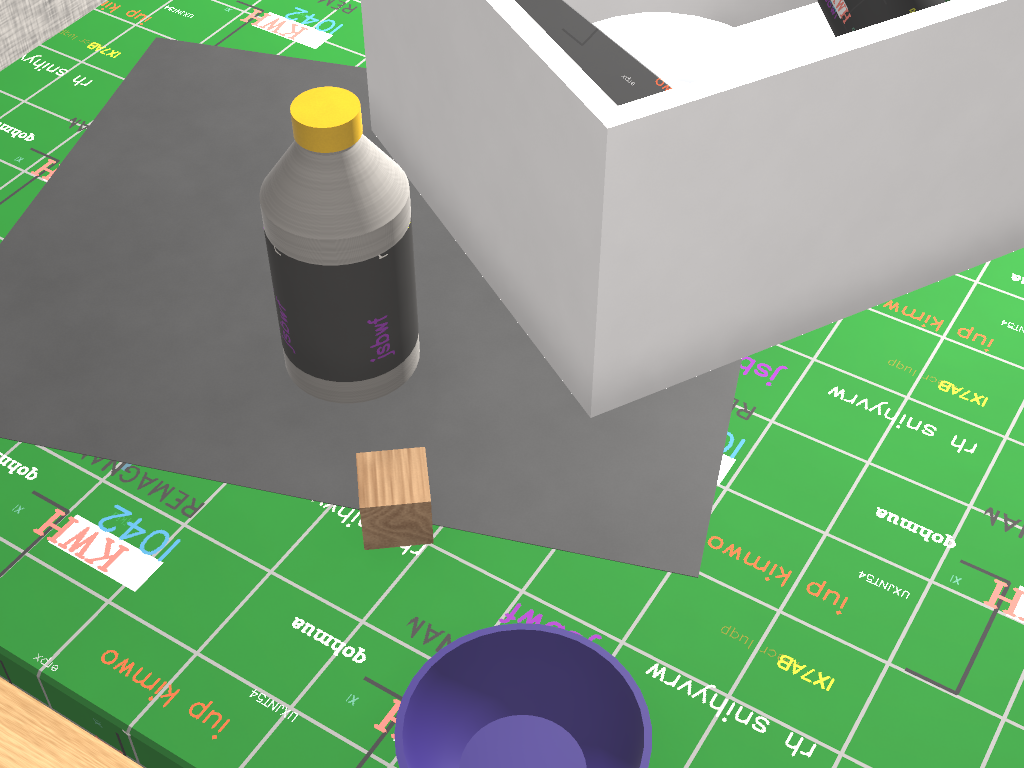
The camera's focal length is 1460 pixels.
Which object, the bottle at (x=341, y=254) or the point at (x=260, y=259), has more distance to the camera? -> point at (x=260, y=259)
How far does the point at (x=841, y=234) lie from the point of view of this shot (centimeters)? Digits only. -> 70.1
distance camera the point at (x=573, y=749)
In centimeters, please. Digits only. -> 57.4
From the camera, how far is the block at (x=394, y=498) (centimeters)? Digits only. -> 62.9
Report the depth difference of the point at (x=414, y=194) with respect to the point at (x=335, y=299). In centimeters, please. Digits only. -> 16.1
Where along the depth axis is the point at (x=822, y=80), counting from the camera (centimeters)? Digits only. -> 62.1
